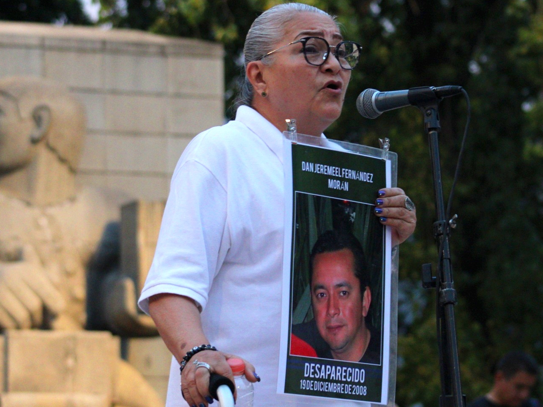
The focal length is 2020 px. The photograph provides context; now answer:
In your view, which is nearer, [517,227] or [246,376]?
[246,376]

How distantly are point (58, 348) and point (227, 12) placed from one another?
287 inches

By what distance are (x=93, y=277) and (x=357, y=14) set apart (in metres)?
7.65

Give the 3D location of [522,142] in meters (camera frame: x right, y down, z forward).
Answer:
(2.75, -0.67, 22.07)

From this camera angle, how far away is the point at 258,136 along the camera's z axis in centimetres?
519

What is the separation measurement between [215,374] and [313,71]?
1.14 m

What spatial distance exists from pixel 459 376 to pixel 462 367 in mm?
14978

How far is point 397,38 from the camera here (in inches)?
903

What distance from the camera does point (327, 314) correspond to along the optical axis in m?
4.89

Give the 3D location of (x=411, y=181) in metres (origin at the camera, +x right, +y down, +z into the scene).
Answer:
(1.47, -0.23, 21.23)

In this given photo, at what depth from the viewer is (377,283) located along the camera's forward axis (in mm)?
5148

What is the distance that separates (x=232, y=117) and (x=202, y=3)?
14.0m

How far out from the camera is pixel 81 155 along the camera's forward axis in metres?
15.6

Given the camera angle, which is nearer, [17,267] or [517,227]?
[17,267]

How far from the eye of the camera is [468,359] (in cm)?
2053

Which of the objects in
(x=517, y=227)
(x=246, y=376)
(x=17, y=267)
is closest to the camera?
(x=246, y=376)

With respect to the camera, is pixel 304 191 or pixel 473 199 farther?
pixel 473 199

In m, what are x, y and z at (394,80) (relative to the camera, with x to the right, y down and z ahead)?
(1.38, -1.38, 22.55)

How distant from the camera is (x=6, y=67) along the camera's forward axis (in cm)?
1555

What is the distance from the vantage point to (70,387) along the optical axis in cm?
1355

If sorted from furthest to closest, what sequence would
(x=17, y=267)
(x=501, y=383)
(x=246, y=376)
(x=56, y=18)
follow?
(x=56, y=18)
(x=17, y=267)
(x=501, y=383)
(x=246, y=376)

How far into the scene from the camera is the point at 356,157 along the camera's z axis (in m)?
5.19

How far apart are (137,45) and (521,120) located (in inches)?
282
